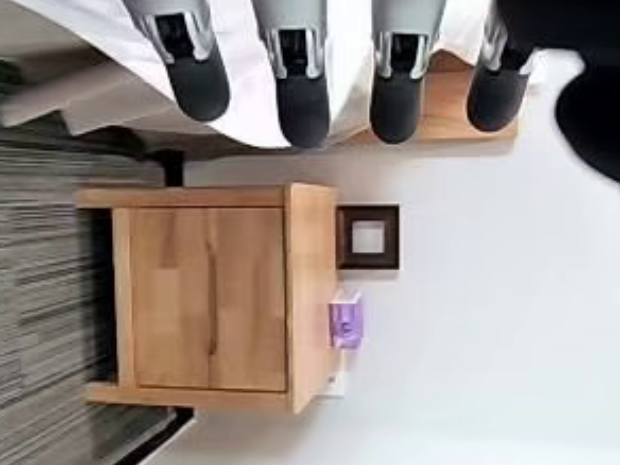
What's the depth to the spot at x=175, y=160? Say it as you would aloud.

one hundred fifty-five centimetres

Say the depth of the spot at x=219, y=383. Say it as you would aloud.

one hundred twenty centimetres

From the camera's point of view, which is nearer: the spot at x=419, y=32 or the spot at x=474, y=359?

the spot at x=419, y=32

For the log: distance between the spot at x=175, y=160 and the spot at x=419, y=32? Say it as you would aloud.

one hundred forty-four centimetres

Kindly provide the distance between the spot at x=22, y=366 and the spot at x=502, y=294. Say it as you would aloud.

ninety-one centimetres

